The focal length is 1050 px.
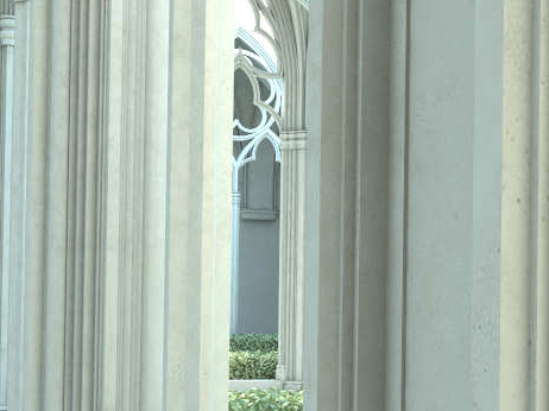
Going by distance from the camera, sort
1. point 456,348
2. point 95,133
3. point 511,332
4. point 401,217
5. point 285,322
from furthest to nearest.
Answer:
point 285,322
point 95,133
point 401,217
point 456,348
point 511,332

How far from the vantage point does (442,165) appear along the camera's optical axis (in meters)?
1.18

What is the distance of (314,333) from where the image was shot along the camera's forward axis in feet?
4.26

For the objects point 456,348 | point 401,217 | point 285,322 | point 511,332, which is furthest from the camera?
point 285,322

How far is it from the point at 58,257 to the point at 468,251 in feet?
11.6

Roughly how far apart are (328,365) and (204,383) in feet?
5.74

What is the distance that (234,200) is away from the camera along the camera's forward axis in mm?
23436

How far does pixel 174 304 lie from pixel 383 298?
181cm

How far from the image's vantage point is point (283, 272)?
48.4 feet

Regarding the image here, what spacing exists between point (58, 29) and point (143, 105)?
483 millimetres

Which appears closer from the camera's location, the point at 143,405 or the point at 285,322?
the point at 143,405

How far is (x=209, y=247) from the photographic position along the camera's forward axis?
3.02m

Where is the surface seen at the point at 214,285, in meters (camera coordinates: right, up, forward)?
(-0.17, -0.23, 3.04)

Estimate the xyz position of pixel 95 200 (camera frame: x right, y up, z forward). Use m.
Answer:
(-0.75, 0.02, 4.42)

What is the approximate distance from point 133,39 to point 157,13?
24 cm

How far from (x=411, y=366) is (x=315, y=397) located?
0.13 m

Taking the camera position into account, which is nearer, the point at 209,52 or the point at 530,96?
the point at 530,96

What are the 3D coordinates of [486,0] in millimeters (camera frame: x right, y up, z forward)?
(186, 180, 955)

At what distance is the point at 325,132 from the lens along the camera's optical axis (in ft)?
4.29

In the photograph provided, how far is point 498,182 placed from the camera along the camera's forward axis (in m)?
0.92

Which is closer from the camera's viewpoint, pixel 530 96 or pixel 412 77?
pixel 530 96

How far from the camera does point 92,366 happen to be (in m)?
4.36

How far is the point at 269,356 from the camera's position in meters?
15.0
